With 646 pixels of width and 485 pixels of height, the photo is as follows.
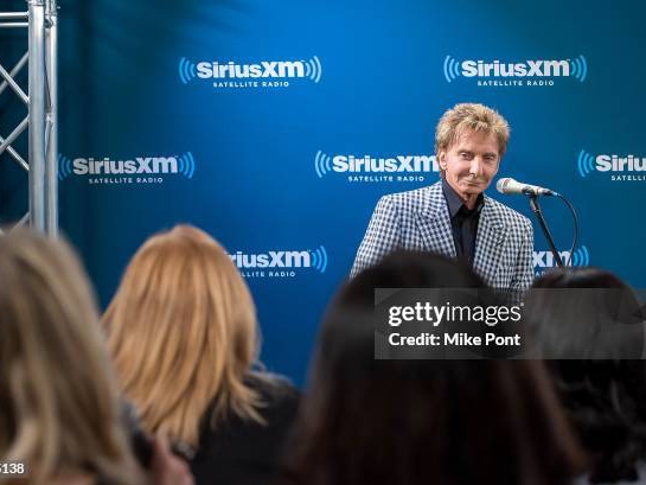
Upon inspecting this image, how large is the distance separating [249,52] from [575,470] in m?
7.68

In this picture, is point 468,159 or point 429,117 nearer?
point 468,159

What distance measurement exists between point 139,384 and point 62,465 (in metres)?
1.33

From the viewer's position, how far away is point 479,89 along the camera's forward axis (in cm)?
940

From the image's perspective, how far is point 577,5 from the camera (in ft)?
30.8

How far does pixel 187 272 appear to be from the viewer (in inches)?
130

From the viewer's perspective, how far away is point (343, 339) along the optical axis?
188cm

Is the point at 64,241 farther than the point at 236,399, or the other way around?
the point at 236,399

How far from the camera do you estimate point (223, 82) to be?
31.3 feet

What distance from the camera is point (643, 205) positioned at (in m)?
9.41

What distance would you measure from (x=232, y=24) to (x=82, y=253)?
1477 mm

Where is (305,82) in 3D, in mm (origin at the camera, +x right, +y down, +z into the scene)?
(-94, -849, 9492)

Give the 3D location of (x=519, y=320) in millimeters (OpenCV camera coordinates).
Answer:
(263, 105, 2397)

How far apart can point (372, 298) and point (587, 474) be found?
1.16m

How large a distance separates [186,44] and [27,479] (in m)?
7.81

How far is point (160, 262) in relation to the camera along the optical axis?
3.33 meters

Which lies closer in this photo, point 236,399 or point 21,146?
point 236,399

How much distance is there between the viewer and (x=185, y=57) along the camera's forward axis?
9.56 metres

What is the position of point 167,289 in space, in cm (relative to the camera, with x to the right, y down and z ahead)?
(-28, 9, 325)

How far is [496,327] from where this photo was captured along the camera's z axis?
2.15 m

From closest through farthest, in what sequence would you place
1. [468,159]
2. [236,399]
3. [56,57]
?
[236,399] → [468,159] → [56,57]

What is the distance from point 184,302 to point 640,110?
6478 mm

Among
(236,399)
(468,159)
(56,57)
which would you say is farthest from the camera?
(56,57)
